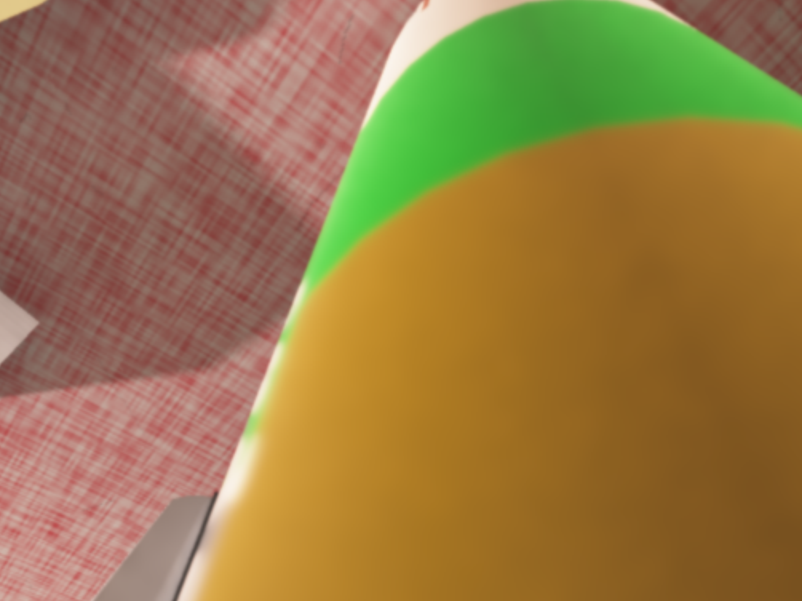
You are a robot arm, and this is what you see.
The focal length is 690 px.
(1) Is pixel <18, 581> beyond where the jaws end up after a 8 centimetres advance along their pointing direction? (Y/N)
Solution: N
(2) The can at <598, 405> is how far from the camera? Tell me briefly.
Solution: 1.8 centimetres from the camera.
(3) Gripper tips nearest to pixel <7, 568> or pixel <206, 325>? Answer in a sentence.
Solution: Pixel <206, 325> is the closer one.
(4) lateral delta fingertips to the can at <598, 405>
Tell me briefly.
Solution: 0.6 centimetres to the right or so.
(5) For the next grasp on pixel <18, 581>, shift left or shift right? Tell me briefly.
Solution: Easy: left.
